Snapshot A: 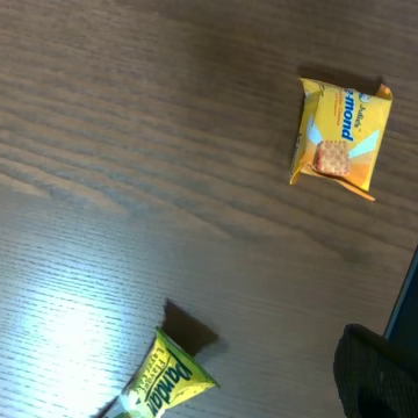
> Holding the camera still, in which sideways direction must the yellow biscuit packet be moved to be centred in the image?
left
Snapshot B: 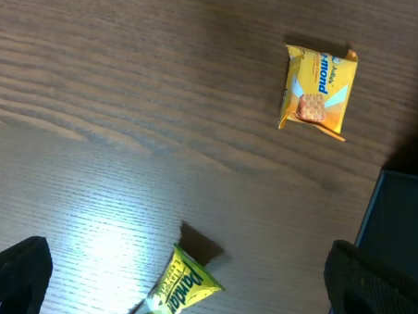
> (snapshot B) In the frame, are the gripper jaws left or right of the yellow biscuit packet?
left
